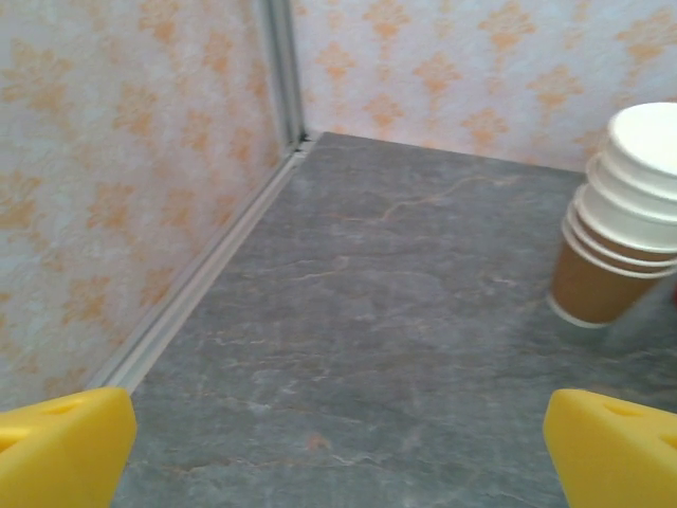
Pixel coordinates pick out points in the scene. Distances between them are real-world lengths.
Point (17, 369) lies at a distance from point (676, 229) of about 52 cm.
In camera coordinates, point (229, 481) has a depth of 31 cm.
Seen from the camera, point (230, 389) lies at a depth of 36 cm.
